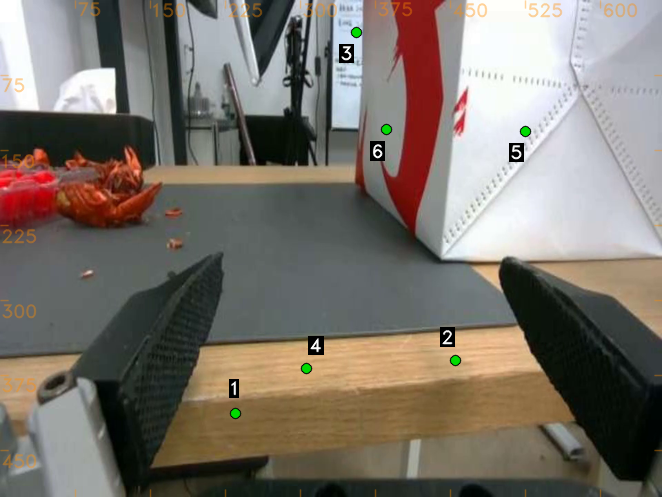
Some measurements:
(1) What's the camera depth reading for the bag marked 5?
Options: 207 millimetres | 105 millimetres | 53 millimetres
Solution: 207 millimetres
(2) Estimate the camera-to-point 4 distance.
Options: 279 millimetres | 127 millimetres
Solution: 127 millimetres
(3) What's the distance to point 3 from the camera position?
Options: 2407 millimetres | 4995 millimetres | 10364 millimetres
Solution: 2407 millimetres
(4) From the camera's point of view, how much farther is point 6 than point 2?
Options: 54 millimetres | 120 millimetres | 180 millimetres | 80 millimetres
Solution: 180 millimetres
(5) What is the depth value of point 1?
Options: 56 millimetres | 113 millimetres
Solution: 113 millimetres
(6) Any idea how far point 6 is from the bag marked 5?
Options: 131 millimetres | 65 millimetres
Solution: 131 millimetres
